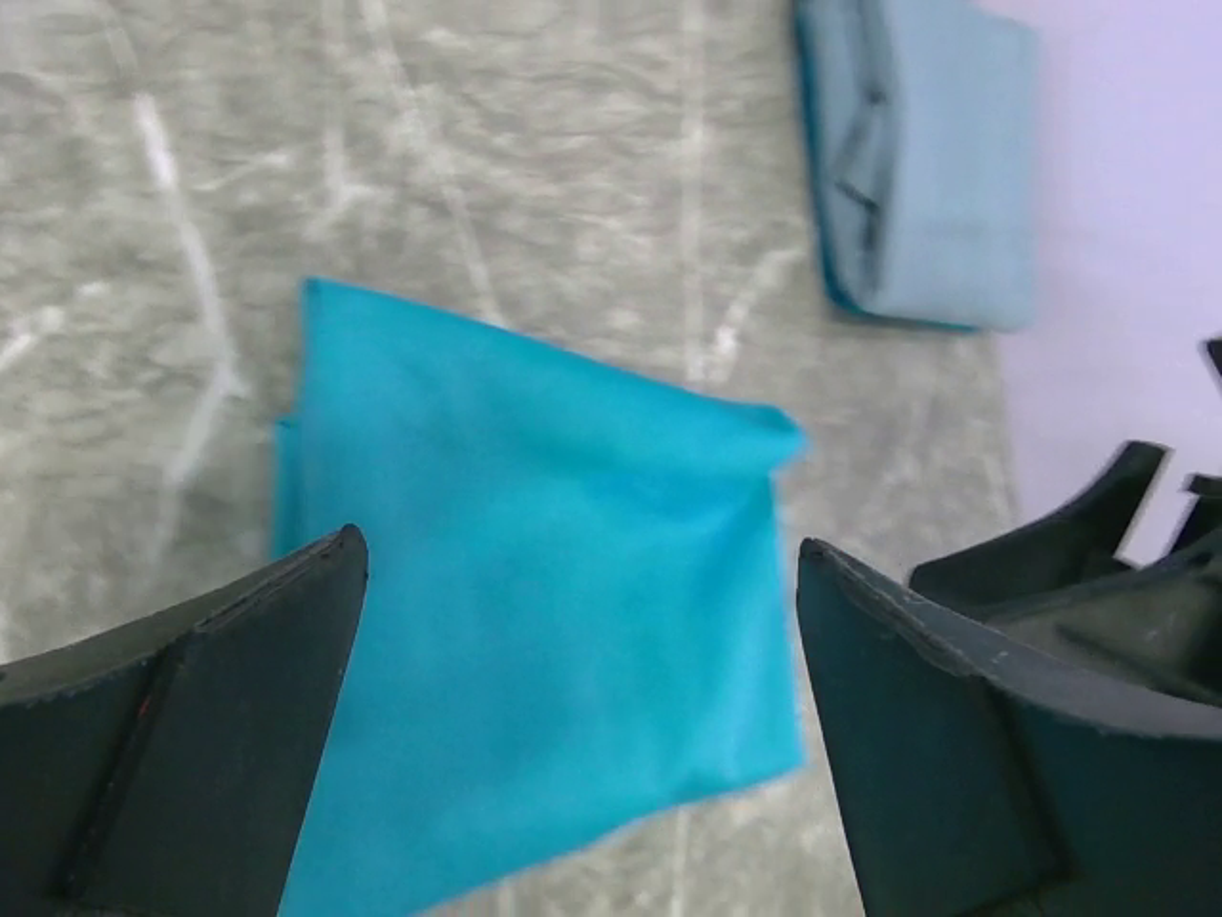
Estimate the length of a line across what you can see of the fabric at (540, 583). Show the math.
True span ≈ 20.6 cm
Edges: (540, 342), (540, 860)
Apparent span = 860 - 342 = 518 px
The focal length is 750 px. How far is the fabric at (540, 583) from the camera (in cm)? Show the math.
Distance from the camera = focal length · true span / apparent span = 750 · 20.6 / 518 = 29.8 cm
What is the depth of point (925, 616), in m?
0.101
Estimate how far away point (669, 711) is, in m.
0.332
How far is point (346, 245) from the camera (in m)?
0.285
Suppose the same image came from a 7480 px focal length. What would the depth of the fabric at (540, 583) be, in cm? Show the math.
Distance from the camera = focal length · true span / apparent span = 7480 · 20.6 / 518 = 297.5 cm
